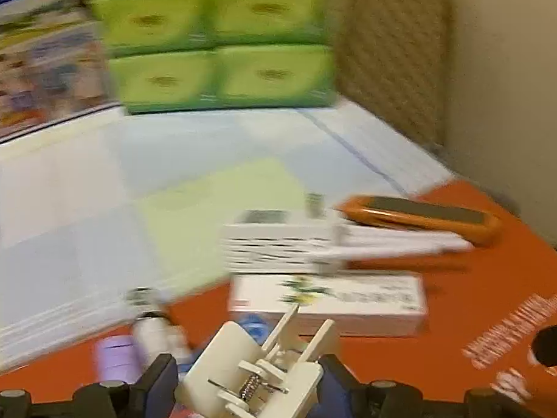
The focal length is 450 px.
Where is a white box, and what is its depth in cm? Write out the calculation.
Position in the image: (365, 302)
Opposite edges: (229, 304), (425, 304)
Span in the image = 425 - 229 = 196 px
Real span ≈ 13.0 cm
Depth = focal length · real span / span in the image = 450 · 13.0 / 196 = 29.8 cm
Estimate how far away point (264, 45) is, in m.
0.472
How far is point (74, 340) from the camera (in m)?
0.315
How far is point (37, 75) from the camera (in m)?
0.508
